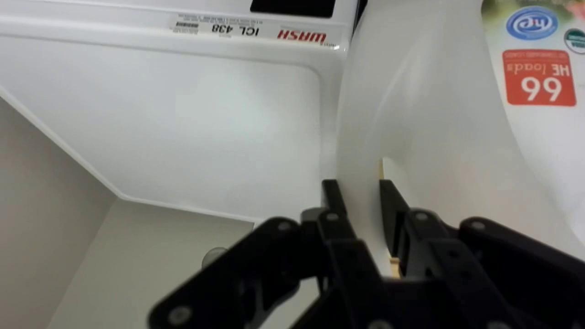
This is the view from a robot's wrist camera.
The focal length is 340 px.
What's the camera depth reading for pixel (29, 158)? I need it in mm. Approximately 834 mm.
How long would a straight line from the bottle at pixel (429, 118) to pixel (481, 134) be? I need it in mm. Roughly 31 mm.
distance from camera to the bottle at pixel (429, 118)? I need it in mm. 185 mm from the camera.
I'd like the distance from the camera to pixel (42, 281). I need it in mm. 910 mm, roughly.
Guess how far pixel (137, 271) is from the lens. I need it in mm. Estimated at 1017 mm.
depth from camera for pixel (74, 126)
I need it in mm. The camera is 720 mm from pixel (74, 126).
